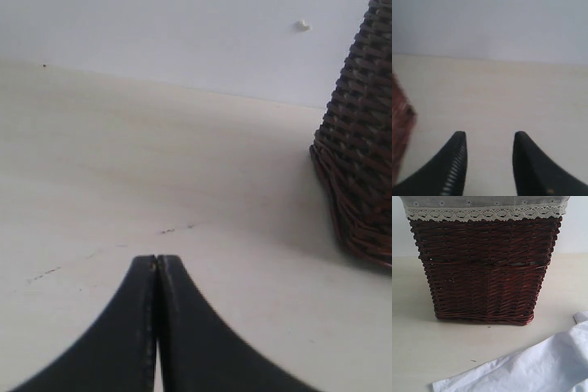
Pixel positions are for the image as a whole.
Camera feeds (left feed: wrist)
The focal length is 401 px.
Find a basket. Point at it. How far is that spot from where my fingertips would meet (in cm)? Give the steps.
Where the fingertips would meet: pixel (158, 284), depth ≈ 12.0 cm
Basket: pixel (375, 138), depth ≈ 35.3 cm
Forward = object depth - fingertip depth = 35.3 - 12.0 = 23.3 cm
Right of the fingertips ≈ 19.2 cm
Down from the fingertips ≈ -6.5 cm
Straight-line distance = √(forward² + right² + down²) = √(23.3² + 19.2² + (-6.5)²) = 30.9 cm
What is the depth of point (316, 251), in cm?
37.6
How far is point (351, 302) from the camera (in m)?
0.33
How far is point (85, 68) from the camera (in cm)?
65.8
